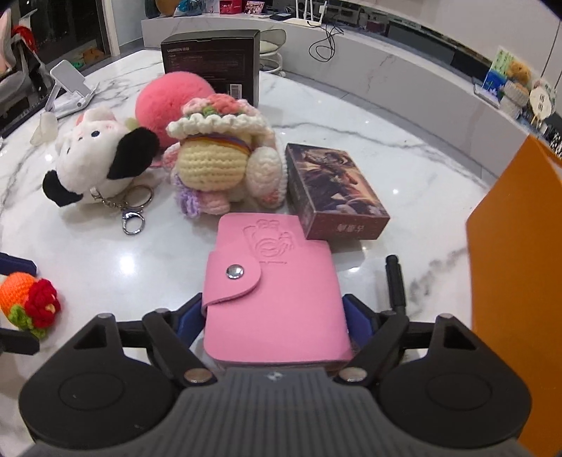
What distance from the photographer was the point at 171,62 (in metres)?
0.219

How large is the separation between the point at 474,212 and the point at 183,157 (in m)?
0.255

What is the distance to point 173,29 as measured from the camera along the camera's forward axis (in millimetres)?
1488

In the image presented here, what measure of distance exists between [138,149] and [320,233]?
0.490 ft

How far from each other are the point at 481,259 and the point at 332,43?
132.8 cm

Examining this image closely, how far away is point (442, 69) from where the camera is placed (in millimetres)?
938

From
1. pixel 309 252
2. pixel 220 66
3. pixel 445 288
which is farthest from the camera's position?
pixel 220 66

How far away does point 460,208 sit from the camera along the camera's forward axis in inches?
8.90

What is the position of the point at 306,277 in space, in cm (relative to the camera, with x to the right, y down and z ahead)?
(1.5, 2.1, 13.3)

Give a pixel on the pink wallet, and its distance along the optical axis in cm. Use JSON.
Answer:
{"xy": [274, 292], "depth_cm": 12.4}

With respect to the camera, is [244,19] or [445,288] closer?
[445,288]

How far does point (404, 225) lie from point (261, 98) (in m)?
0.240

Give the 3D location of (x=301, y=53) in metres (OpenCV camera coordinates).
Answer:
(0.135, -1.001, 1.189)

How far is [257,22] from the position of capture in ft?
3.818

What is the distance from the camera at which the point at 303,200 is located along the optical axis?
0.169 metres

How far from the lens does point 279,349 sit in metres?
0.104

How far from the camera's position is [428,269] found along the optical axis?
18.5 centimetres

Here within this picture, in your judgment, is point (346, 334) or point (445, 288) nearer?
point (346, 334)
